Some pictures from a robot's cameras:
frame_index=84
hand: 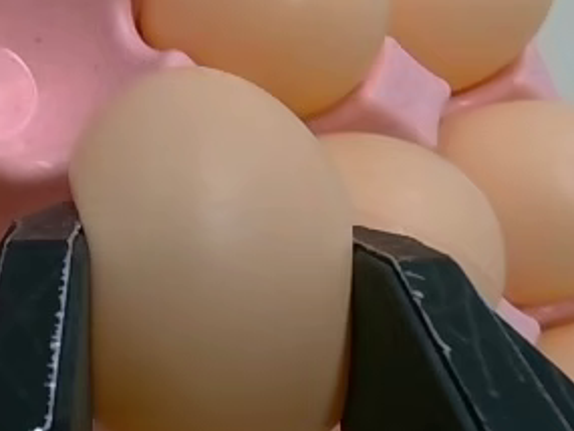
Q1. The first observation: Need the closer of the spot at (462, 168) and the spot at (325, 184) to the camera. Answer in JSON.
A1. {"estimate": "spot at (325, 184)"}

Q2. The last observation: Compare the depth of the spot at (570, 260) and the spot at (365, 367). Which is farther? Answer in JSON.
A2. {"estimate": "spot at (570, 260)"}

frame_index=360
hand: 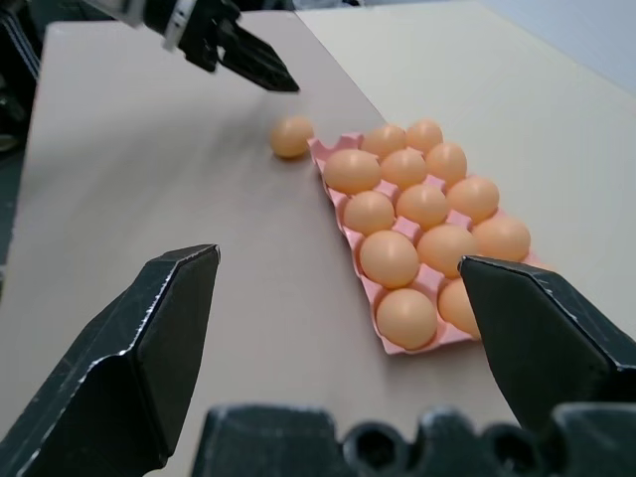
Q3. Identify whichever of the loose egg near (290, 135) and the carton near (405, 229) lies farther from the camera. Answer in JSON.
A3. {"estimate": "loose egg"}

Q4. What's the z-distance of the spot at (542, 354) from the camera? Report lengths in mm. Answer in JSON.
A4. {"estimate_mm": 70}

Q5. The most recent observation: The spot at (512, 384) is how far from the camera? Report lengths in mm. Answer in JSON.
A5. {"estimate_mm": 79}

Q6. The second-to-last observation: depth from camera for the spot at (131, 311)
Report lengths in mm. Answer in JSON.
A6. {"estimate_mm": 83}

